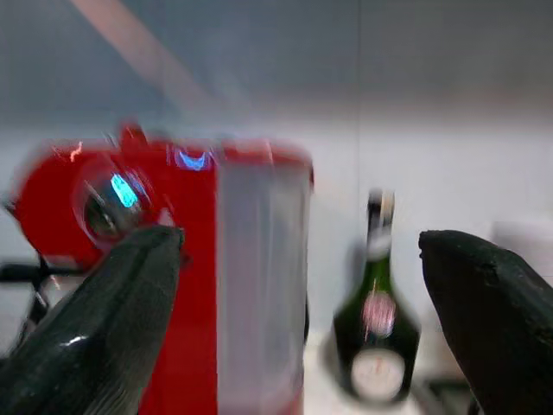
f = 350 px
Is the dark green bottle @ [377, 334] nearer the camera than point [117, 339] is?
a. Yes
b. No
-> b.
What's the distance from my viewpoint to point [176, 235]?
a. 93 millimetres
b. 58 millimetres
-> a.
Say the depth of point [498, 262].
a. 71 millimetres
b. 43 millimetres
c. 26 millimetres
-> a.
